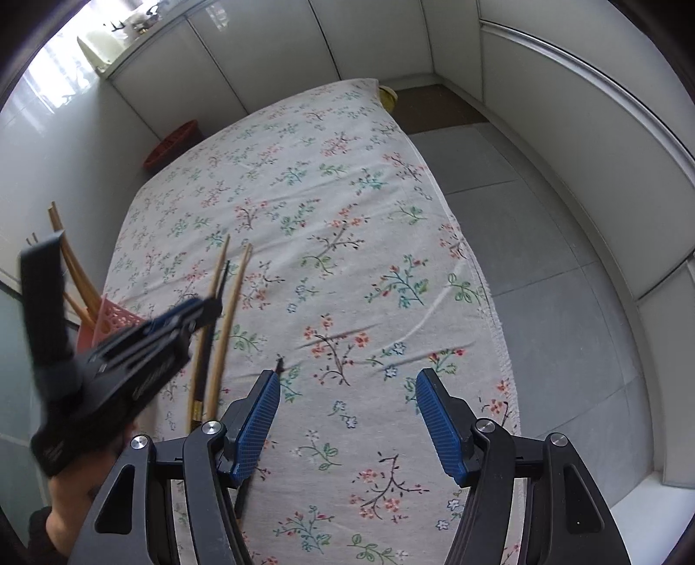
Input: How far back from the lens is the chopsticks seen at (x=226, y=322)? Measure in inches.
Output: 9.6 in
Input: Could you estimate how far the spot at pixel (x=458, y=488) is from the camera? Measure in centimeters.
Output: 13.8 cm
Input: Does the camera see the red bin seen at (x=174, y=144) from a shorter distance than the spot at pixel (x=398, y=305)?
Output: no
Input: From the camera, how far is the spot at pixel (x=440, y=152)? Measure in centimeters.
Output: 67.3 cm
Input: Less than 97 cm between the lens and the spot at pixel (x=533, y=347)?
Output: yes
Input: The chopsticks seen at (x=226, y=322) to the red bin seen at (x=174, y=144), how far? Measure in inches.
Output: 31.6 in
